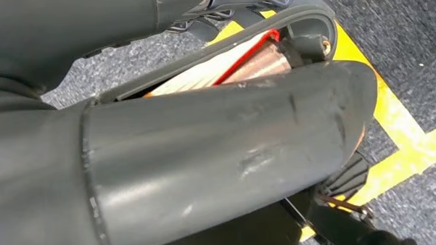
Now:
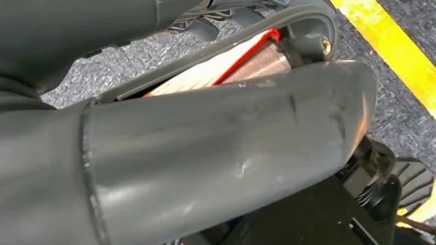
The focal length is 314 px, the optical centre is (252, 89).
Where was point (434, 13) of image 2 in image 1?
[372, 17]
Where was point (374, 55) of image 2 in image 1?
hidden
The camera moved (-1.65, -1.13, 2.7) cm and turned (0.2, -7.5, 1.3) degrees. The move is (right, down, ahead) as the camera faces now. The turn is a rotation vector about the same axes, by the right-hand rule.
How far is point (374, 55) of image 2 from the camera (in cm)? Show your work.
Same point in image 1: hidden, so can't triangulate
Estimated depth ≈ 65.7 cm
